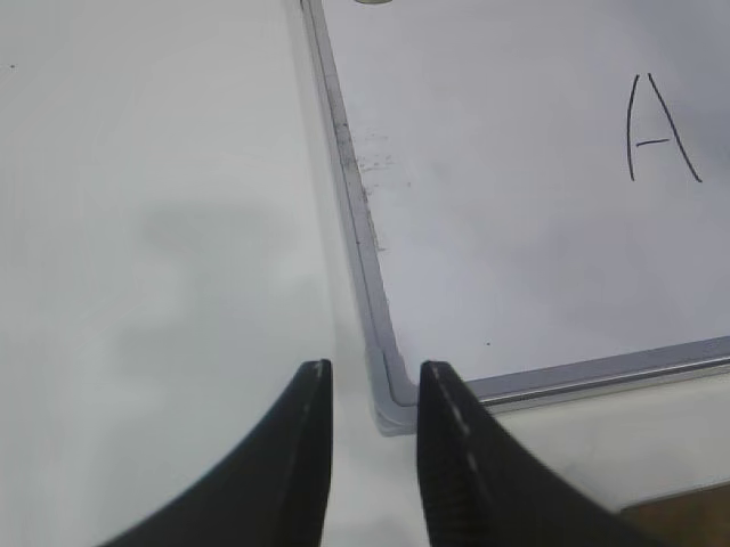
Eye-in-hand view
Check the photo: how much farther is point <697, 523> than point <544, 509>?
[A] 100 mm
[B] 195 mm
[B] 195 mm
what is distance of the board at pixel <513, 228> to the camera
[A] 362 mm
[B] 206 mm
[A] 362 mm
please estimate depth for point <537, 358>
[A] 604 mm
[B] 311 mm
[B] 311 mm
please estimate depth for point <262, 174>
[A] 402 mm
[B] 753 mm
[A] 402 mm
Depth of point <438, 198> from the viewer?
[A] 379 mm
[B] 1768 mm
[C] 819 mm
[A] 379 mm
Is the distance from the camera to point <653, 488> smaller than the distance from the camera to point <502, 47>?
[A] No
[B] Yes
[B] Yes
